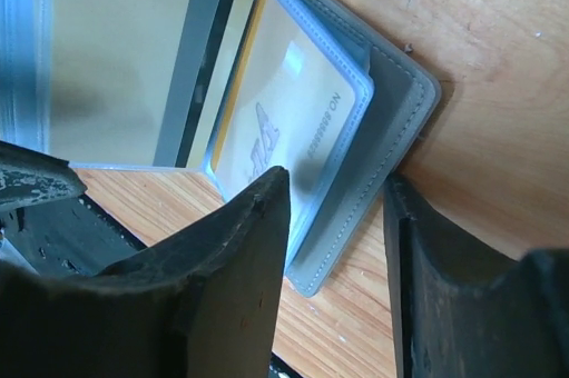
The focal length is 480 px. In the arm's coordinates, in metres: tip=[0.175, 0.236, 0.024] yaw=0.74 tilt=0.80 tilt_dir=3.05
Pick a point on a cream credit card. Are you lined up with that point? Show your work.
Cream credit card: at (292, 98)
Going straight down, the gripper lands at: (335, 178)
Error right in the picture ≈ -0.012 m
Error up in the picture ≈ 0.026 m
Picture right, in the arm's axes = (cos(yaw), sin(yaw)) = (cos(0.74), sin(0.74)) = (0.738, 0.674)
Picture up, in the arm's axes = (-sin(yaw), cos(yaw)) = (-0.674, 0.738)
Move = error right * picture right + error up * picture up = -0.012 * (0.738, 0.674) + 0.026 * (-0.674, 0.738) = (-0.026, 0.011) m
Goal = tip + move = (0.175, 0.236) + (-0.026, 0.011) = (0.149, 0.247) m
Length of the move = sqrt((-0.026)^2 + 0.011^2) = 0.028 m
Lined up (within 0.02 m)? 0.028 >= 0.02, so no
